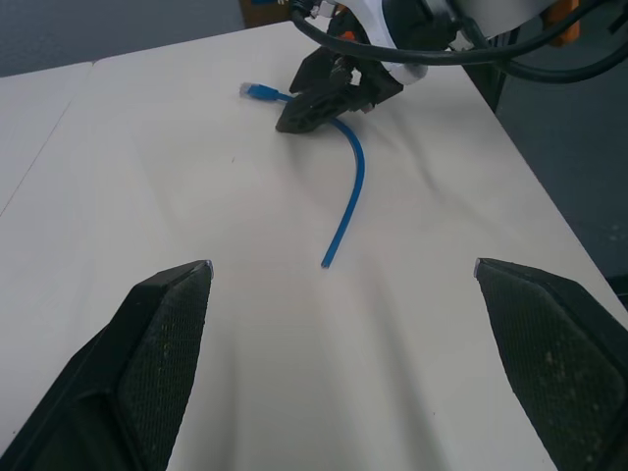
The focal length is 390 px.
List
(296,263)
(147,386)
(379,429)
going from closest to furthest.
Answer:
(147,386)
(379,429)
(296,263)

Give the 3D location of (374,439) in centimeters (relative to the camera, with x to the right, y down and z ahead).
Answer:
(2.6, 8.8, 16.7)

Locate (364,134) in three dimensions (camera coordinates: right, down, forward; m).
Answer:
(0.039, -0.079, 0.299)

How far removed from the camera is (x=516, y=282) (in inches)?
3.29

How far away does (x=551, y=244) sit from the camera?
22.0 centimetres

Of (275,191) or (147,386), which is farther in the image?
(275,191)

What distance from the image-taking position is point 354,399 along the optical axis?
0.179m

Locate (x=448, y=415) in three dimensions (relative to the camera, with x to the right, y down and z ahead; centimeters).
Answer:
(5.9, 7.9, 16.9)

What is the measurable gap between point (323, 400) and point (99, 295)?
154 mm

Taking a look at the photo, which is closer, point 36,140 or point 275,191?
point 275,191

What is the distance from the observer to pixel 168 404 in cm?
7.2

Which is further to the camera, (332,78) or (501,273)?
(332,78)

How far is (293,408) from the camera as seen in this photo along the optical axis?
179 millimetres

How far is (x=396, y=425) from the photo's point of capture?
0.557 feet

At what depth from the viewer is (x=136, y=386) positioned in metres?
0.061

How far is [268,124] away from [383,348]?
0.213 metres

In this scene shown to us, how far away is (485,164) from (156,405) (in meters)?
0.259

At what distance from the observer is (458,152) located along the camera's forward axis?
27.6cm

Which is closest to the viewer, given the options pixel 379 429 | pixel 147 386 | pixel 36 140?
pixel 147 386

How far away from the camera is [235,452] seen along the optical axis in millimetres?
170

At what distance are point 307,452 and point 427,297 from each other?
0.319ft

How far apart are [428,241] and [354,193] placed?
61 mm
